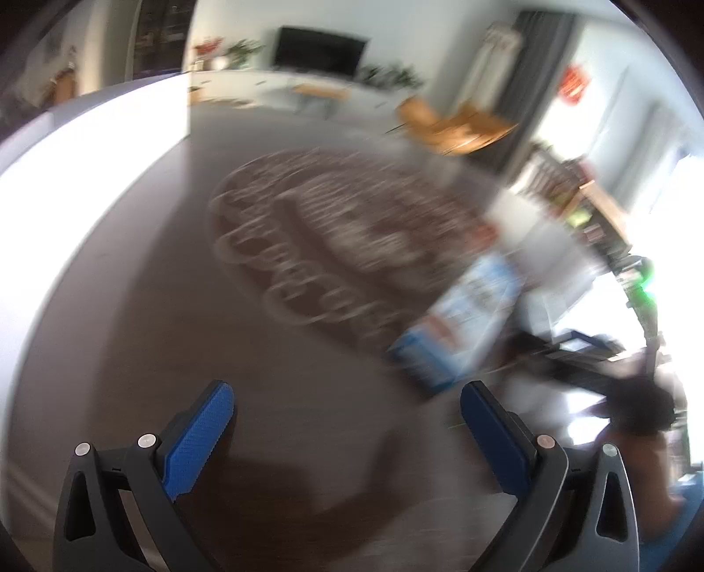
| sensor-to-point x=429, y=104 distance | 2219 mm |
| point x=408, y=271 distance from lens | 210 mm |
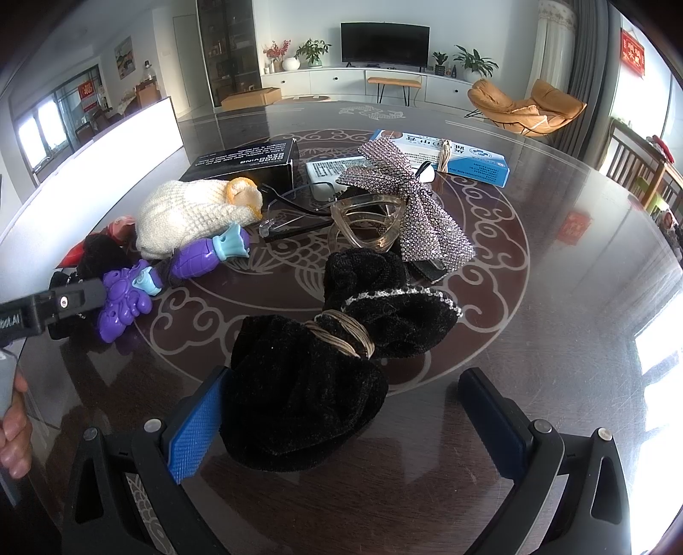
| sensor-to-point x=398, y=284 distance | 108 mm |
| point x=466, y=420 distance from lens | 99 mm |
